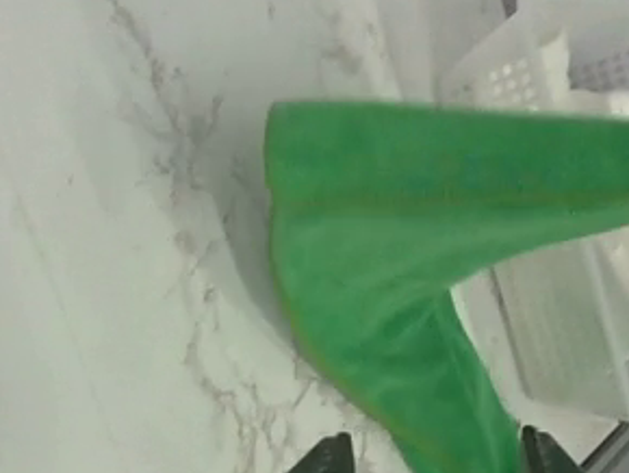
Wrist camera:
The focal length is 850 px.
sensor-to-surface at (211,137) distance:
49.9 cm.
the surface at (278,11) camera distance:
56.4 cm.
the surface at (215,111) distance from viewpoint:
50.7 cm.
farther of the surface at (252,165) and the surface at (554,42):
The surface at (554,42).
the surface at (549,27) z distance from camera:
67.1 cm.
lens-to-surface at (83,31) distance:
45.6 cm.
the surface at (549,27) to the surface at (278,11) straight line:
23.2 cm.
